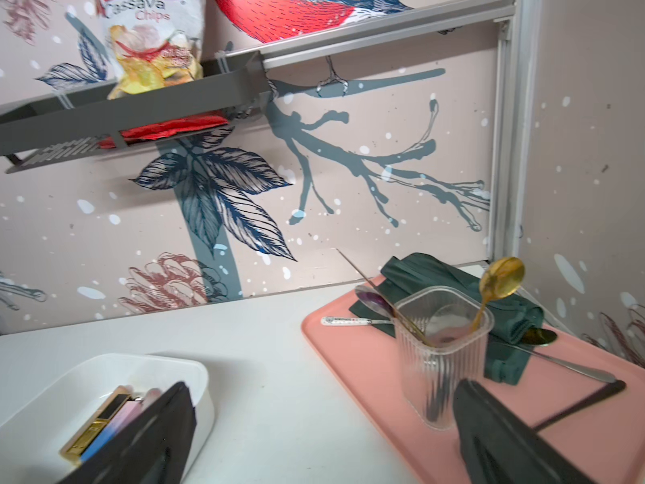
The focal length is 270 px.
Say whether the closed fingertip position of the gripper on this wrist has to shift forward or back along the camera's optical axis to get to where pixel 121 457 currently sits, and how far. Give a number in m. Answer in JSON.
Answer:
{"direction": "back", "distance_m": 0.028}

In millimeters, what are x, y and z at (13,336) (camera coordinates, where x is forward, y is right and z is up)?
(625, -711, -203)

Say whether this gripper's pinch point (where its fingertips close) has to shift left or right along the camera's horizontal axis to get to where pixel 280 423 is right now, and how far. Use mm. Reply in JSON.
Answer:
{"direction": "left", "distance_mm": 52}

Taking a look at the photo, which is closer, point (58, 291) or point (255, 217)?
point (255, 217)

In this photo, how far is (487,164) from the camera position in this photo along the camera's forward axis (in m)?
0.562

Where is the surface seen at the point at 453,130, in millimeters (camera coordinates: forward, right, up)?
(537, 261, 206)

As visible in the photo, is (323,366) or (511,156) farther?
(511,156)

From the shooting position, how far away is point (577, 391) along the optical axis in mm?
306

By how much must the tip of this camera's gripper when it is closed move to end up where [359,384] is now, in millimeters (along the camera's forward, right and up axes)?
(267, 49, -127)

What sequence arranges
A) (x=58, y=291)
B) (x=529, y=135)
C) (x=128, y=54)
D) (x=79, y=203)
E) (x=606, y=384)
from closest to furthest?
1. (x=606, y=384)
2. (x=128, y=54)
3. (x=529, y=135)
4. (x=79, y=203)
5. (x=58, y=291)

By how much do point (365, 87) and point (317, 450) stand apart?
20.98 inches

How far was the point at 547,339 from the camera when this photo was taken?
1.188 ft

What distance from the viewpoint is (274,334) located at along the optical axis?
48.0cm

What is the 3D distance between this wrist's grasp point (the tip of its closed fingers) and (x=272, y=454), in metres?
0.278

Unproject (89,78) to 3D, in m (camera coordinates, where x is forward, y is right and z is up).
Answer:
(0.490, -0.425, 0.277)

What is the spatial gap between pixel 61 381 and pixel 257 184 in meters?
0.420

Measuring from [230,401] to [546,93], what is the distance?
0.637m

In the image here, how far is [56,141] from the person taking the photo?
358mm

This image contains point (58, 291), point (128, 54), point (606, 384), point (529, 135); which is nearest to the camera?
point (606, 384)

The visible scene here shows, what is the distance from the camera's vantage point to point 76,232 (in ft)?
2.005

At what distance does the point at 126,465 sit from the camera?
6.9 cm

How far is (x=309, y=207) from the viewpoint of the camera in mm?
591

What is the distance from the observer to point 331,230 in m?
0.611

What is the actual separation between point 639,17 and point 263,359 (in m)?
0.602

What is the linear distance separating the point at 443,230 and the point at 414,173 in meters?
0.141

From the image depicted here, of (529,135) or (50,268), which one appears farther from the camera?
(50,268)

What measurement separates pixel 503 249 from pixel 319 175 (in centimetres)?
41.8
